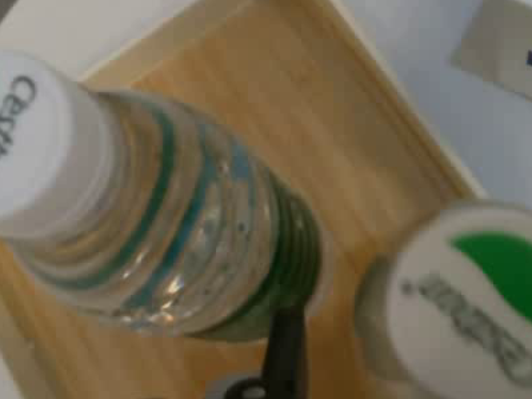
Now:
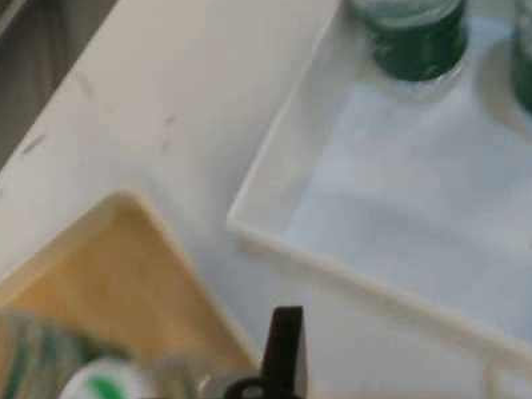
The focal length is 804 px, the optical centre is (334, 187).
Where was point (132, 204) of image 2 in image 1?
out of view
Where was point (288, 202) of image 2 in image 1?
out of view
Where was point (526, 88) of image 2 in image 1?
out of view
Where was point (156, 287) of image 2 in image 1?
[322, 109]
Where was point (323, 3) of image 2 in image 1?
out of view
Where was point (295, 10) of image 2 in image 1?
out of view
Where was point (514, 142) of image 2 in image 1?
out of view
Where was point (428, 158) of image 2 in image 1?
out of view
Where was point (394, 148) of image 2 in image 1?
out of view
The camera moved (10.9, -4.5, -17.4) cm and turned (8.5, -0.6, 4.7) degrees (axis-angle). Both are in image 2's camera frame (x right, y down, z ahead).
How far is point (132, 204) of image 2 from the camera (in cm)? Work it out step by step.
Same point in image 1: out of view, so can't triangulate
Depth by eye ~ 51.9 cm
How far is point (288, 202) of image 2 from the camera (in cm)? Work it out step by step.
Same point in image 1: out of view, so can't triangulate
Depth by eye ~ 48.4 cm
